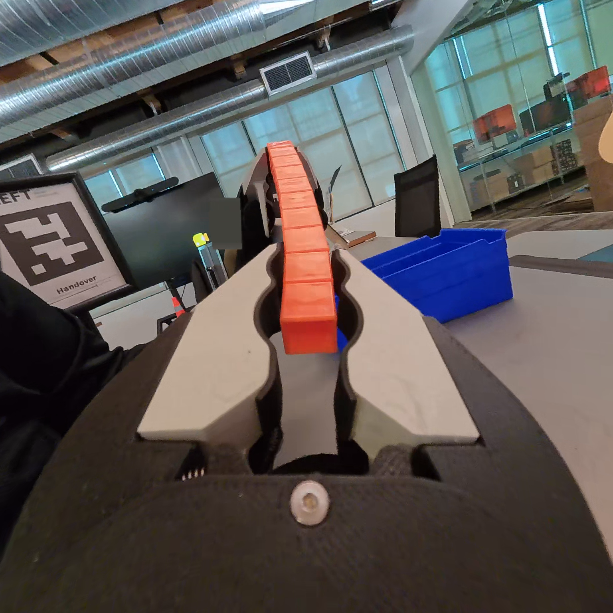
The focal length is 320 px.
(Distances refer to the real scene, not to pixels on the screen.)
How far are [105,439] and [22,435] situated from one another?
12.79 inches

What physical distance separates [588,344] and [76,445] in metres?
0.41

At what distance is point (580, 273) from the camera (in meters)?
0.46

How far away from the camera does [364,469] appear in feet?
0.92

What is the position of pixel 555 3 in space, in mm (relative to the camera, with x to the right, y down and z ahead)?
(3604, -4375, 4257)

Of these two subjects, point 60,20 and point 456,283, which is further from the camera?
point 60,20

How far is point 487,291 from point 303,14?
3.67 metres

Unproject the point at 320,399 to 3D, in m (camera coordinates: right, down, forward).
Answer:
(0.019, 0.116, 0.420)

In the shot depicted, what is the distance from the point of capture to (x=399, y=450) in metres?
0.06

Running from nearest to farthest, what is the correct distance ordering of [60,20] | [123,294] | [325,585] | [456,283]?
[325,585]
[456,283]
[123,294]
[60,20]

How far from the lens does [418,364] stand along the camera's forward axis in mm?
79

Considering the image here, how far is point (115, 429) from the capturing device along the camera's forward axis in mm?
66

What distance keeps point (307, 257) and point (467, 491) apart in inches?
3.87

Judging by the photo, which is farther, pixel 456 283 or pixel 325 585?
pixel 456 283

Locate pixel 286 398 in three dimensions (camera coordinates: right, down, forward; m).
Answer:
(-0.026, 0.124, 0.459)

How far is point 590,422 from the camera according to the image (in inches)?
9.47

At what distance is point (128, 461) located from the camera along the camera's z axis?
0.200ft

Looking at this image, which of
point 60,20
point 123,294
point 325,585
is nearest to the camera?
point 325,585

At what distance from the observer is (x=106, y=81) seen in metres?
2.81

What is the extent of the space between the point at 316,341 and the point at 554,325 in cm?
37.5

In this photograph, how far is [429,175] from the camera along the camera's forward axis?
5.167 feet

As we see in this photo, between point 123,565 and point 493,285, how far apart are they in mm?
511
